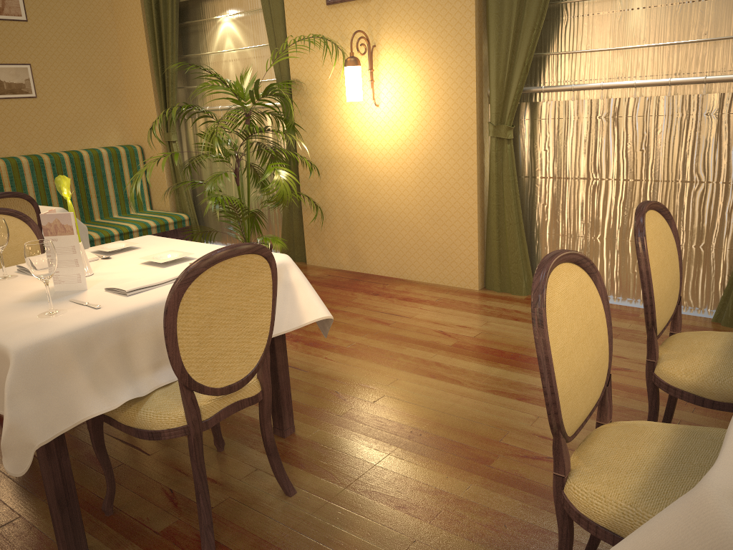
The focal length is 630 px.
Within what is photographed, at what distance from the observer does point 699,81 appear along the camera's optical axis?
11.3 ft

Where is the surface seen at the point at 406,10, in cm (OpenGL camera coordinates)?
(27, 177, -425)

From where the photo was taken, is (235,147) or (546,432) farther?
(235,147)

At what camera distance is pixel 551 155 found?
13.4 ft

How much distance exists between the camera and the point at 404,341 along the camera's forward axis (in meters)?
3.61

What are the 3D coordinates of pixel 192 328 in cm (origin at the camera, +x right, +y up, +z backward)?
(-50, -15, -183)

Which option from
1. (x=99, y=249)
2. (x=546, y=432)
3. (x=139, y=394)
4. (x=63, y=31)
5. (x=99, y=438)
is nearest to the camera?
(x=139, y=394)

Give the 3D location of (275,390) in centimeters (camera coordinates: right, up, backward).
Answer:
(-37, -47, -260)

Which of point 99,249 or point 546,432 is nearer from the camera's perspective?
point 546,432

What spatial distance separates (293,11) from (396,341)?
9.19 feet

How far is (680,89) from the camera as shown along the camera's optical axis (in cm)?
357

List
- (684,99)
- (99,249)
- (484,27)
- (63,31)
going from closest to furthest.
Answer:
(99,249), (684,99), (484,27), (63,31)

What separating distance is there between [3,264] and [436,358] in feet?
6.69

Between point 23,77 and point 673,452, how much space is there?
604 cm

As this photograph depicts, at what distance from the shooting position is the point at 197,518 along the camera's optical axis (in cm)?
216

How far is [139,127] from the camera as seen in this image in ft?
21.2

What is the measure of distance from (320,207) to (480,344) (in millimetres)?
2064

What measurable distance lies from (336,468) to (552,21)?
302 cm

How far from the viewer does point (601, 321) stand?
1658 mm

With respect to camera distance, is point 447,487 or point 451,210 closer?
point 447,487

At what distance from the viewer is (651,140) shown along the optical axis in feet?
12.1

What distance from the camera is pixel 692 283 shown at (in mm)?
3728

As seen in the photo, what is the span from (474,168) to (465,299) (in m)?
0.88
